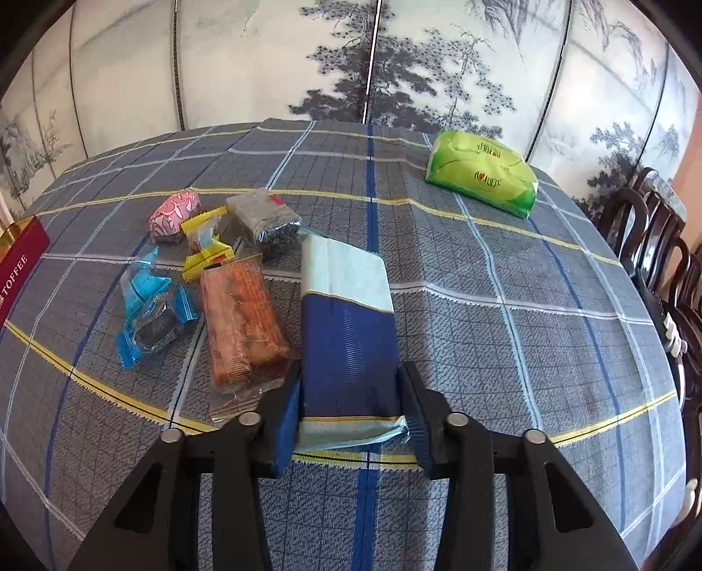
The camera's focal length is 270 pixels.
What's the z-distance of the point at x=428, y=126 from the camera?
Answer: Close to 0.551 metres.
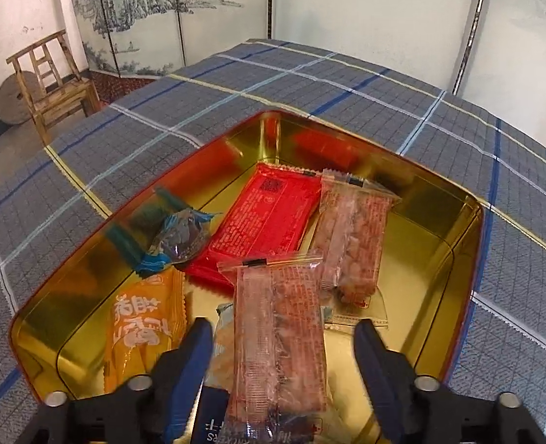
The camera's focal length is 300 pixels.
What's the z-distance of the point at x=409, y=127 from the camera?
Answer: Close to 0.316 metres.
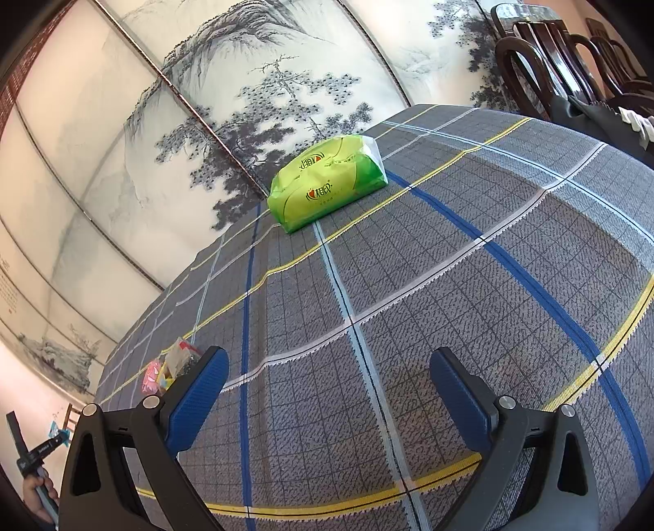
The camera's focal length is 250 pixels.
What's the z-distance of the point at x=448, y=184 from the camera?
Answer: Close to 0.198 metres.
